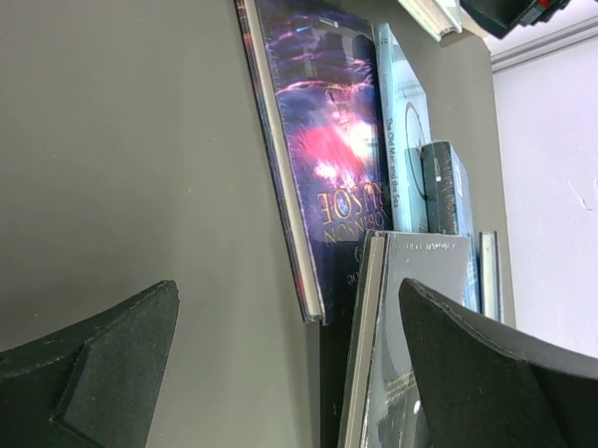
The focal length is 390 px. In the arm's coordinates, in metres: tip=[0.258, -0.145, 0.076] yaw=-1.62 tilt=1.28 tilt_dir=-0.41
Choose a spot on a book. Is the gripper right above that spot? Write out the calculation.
Book: pixel (309, 49)
Going straight down, the gripper lands at: (190, 297)
Offset right in the image ≈ 0.064 m
Offset up in the image ≈ 0.167 m
Image right, in the arm's axes = (cos(yaw), sin(yaw)) = (cos(-1.62), sin(-1.62)) = (-0.049, -0.999)
Image up, in the arm's axes = (-sin(yaw), cos(yaw)) = (0.999, -0.049)
Move = offset right × image right + offset up × image up = 0.064 × (-0.049, -0.999) + 0.167 × (0.999, -0.049) = (0.164, -0.072) m
New position = tip + move = (0.258, -0.145) + (0.164, -0.072) = (0.422, -0.217) m
Distance to move = √(0.164² + (-0.072)²) = 0.179 m
Lined up (within 0.02 m)? 0.179 ≥ 0.02, so no
